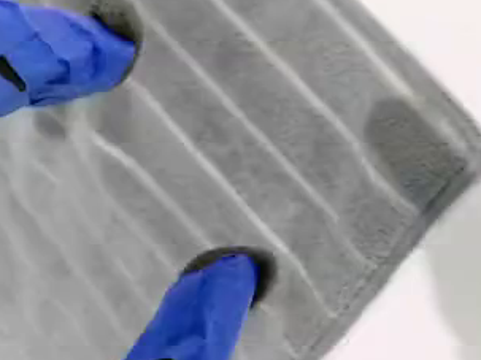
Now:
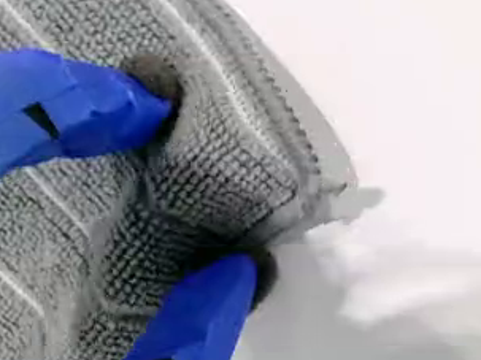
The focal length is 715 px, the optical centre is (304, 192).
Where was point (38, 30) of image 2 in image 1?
[275, 56]
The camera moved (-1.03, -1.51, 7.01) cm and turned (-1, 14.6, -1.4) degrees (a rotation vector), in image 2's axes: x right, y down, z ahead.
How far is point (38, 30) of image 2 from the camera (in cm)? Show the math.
In image 1: (275, 56)
Lens distortion: small
Without the rotation = (275, 56) rotated by (1, -14.6, 1.4) degrees = (90, 34)
Shift in x = 90 - 38 = 52 px
Pixels from centre = 90 - 304 = -214 px
Depth = (focal length · move right - pixels from centre · move ahead) / shift = (715 · (-1.03) - (-214) · 7.01) / 52 = (-736.45 - (-1500.14)) / 52 = 763.69 / 52 = 14.7 cm
